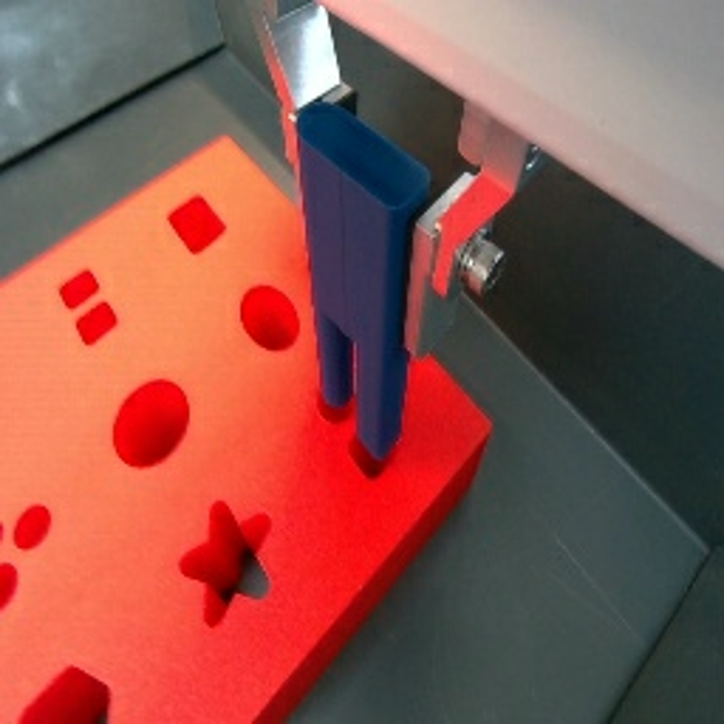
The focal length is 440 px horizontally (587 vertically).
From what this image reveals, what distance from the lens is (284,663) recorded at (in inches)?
6.42

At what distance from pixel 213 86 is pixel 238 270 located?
0.241 meters

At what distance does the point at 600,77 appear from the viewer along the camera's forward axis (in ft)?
0.202

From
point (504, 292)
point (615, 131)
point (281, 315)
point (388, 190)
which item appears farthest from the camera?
point (504, 292)

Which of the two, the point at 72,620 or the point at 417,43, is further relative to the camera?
the point at 72,620

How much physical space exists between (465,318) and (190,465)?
7.13 inches

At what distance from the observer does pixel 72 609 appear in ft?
0.569

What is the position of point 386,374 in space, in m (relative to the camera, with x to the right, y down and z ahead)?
(0.011, 0.003, 0.149)

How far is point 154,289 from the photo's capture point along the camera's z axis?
0.243 meters

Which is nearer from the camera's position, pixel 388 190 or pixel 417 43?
pixel 417 43

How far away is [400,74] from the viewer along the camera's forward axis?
0.288 meters

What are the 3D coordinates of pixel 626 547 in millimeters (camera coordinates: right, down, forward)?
(140, 71, 224)

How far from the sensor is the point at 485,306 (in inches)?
11.33

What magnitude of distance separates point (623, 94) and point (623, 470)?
0.224 meters

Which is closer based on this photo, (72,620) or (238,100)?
(72,620)

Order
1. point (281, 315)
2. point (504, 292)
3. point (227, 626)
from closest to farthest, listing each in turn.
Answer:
point (227, 626) < point (281, 315) < point (504, 292)

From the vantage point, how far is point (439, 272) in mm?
113

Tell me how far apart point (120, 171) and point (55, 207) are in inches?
2.13

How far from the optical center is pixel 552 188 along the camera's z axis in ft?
0.758

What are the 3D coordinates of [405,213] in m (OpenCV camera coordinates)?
(0.013, -0.027, 0.109)

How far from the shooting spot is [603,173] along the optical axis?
0.067 meters

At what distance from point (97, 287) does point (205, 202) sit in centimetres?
7.3

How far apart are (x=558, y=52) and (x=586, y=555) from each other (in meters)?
0.211
